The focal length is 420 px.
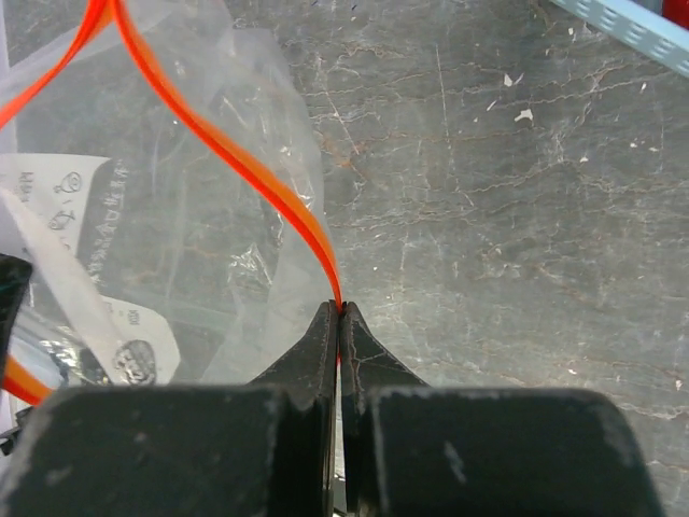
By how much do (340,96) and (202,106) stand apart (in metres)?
0.142

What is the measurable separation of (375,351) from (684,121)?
0.253 metres

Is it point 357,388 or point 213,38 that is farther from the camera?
point 213,38

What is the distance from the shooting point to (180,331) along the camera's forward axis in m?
0.472

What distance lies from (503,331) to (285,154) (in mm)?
225

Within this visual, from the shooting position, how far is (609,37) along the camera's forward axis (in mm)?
244

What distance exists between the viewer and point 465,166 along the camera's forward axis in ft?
0.971

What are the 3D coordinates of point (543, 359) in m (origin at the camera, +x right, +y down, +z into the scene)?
(0.143, 0.071, 0.300)

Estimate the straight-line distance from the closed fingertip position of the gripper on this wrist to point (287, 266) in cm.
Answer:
24.4

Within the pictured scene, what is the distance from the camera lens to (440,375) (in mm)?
339

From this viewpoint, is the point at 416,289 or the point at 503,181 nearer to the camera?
the point at 503,181

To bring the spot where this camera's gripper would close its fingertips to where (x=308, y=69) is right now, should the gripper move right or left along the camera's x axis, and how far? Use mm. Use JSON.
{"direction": "left", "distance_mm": 27}

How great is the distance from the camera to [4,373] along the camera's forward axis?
6.76 inches

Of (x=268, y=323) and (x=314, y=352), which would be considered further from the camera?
(x=268, y=323)

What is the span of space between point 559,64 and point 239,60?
251 mm

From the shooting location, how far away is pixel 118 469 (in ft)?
0.100

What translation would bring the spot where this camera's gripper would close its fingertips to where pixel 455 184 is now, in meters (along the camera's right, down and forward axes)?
(0.082, -0.071, 0.152)

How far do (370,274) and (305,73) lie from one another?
170 millimetres

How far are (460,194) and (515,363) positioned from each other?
0.431 feet

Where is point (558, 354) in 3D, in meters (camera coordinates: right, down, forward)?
(0.151, 0.067, 0.295)

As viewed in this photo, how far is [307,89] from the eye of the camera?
338mm

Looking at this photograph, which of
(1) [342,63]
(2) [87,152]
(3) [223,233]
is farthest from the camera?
(2) [87,152]

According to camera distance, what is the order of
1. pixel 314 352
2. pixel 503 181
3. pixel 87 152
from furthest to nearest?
pixel 87 152 > pixel 503 181 > pixel 314 352

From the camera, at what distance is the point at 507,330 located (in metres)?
0.308

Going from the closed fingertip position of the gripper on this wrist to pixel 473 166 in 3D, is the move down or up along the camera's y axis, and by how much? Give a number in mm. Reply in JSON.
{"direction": "up", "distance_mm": 82}

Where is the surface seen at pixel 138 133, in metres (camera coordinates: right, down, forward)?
(-0.215, -0.133, 0.436)

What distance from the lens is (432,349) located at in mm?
338
